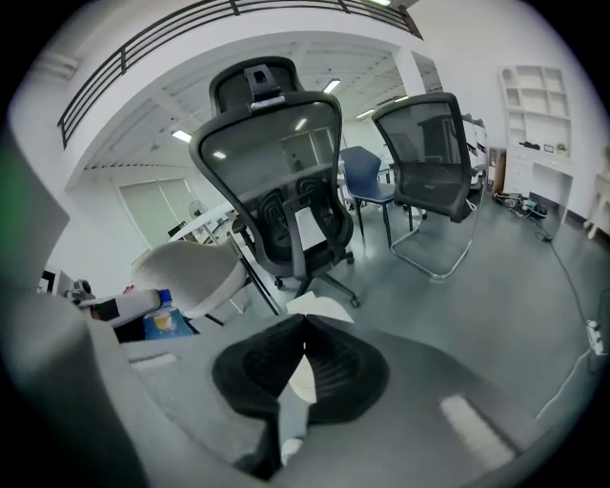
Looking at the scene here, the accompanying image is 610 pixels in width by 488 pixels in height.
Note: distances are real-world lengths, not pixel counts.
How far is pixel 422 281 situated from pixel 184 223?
4.698 m

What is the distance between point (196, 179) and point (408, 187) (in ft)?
20.338

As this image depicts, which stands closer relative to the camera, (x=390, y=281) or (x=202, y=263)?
(x=202, y=263)

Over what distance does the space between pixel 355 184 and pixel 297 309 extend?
115.3 cm

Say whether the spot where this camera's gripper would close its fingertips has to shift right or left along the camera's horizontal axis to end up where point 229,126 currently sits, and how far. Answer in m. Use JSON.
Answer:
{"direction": "left", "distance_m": 0.215}

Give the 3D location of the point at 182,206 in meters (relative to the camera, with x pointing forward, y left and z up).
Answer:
(3.836, 4.140, 1.190)

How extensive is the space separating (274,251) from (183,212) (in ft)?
16.977

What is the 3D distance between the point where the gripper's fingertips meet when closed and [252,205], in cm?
48.7

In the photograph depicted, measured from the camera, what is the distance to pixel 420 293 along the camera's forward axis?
2.319ft

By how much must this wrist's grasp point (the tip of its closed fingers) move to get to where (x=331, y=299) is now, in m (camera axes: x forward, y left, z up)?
(0.348, -0.088, -0.139)

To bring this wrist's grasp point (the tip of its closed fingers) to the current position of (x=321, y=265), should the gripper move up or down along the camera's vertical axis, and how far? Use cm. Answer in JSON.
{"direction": "down", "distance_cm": 5.8}

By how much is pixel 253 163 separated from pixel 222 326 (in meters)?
1.190

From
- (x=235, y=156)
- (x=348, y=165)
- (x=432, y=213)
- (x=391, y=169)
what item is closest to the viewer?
(x=235, y=156)

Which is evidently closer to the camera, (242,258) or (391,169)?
(242,258)

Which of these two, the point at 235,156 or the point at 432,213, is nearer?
the point at 235,156

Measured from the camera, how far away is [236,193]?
455 millimetres

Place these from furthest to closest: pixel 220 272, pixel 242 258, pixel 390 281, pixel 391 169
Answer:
pixel 391 169 → pixel 390 281 → pixel 242 258 → pixel 220 272

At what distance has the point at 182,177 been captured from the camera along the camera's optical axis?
3.880m

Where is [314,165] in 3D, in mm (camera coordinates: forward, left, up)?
(514, -28, 295)

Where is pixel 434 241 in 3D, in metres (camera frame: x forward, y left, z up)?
(0.985, -1.081, 0.003)

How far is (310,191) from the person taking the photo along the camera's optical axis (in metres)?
0.579

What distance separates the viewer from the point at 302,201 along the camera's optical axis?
1.631 ft

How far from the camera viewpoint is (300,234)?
0.555 meters

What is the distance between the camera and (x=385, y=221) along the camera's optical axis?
1.034m

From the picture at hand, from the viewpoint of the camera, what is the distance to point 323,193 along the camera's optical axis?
0.609m

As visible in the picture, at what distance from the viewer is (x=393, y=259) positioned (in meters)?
1.011

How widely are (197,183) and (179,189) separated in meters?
0.755
